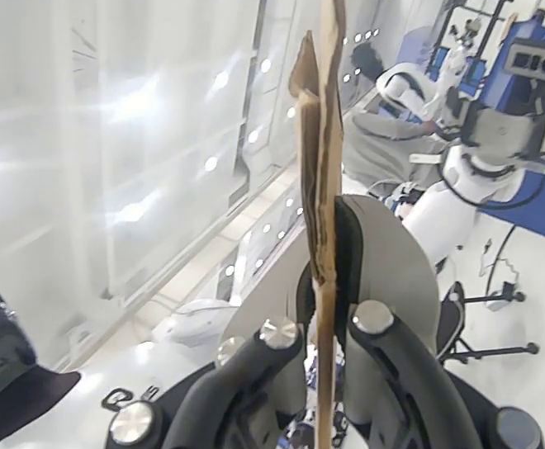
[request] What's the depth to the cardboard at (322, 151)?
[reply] 3.8 inches
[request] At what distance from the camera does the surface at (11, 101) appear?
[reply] 136.3 inches
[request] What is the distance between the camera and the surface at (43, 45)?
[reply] 139.5 inches
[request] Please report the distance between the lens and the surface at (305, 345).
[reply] 3.6 inches
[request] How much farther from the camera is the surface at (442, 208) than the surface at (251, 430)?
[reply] 18.5 inches
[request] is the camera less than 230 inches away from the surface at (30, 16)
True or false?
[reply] true
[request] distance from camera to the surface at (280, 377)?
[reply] 3.3 inches
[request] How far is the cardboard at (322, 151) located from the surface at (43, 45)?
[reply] 167.9 inches
